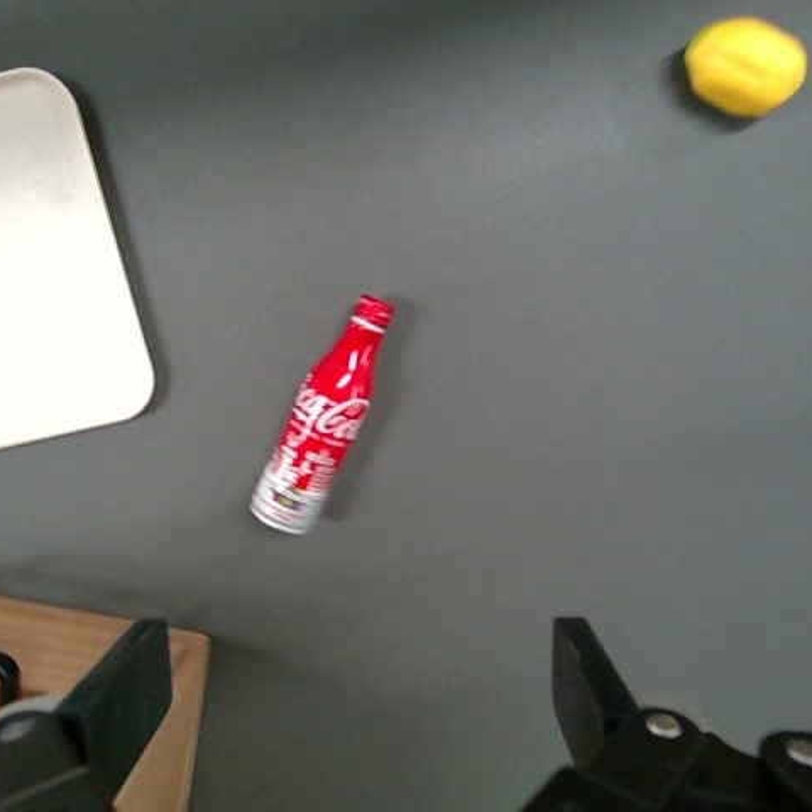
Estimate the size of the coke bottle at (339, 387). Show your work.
Real size: about 18.4 cm
Opposite edges: (276, 526), (379, 300)
Apparent size = sqrt((379 - 276)^2 + (526 - 300)^2) = 248 px
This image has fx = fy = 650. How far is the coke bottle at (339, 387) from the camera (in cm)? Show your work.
Depth = focal length * real size / apparent size = 650 * 18.4 / 248 = 48.2 cm
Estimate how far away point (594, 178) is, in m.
0.49
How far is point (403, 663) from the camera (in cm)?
55.7
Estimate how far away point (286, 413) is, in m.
0.52
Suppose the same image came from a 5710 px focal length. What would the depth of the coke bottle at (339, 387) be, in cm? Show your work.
Depth = focal length * real size / apparent size = 5710 * 18.4 / 248 = 423.6 cm
